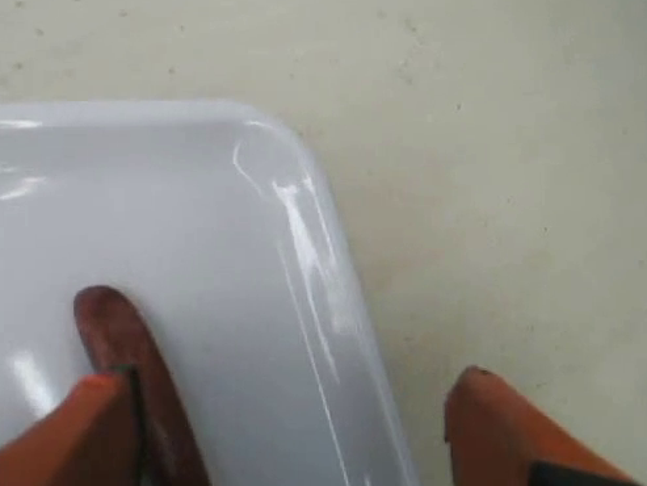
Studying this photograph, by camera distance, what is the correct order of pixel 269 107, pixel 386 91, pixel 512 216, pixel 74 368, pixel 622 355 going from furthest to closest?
pixel 622 355
pixel 512 216
pixel 386 91
pixel 269 107
pixel 74 368

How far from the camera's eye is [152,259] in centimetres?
16.3

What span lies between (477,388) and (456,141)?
0.544 feet

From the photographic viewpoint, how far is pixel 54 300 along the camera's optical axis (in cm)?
14.5

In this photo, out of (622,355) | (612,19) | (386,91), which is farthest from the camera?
(612,19)

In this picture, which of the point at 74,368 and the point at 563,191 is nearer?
the point at 74,368

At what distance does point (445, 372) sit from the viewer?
0.221 metres

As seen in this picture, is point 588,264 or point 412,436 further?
point 588,264

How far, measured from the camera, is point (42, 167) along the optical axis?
151mm

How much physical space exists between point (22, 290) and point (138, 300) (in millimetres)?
27

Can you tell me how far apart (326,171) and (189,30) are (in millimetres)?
60

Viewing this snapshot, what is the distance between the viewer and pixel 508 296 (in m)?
0.253

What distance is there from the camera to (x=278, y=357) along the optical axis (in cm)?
18.0

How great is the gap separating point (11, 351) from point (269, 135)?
9.1 cm

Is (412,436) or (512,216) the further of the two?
(512,216)

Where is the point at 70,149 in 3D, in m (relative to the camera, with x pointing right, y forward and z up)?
(-0.062, 0.155, 0.023)

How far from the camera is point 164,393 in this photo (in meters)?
0.143

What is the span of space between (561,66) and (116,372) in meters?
0.290

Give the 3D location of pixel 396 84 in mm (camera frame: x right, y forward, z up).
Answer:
(27, 244, 59)

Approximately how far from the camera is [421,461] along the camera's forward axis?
203 mm

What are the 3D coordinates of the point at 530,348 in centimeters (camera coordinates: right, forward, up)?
(8.0, 25.3, -4.1)

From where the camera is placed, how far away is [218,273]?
6.86 inches

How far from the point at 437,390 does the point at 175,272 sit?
10.0cm
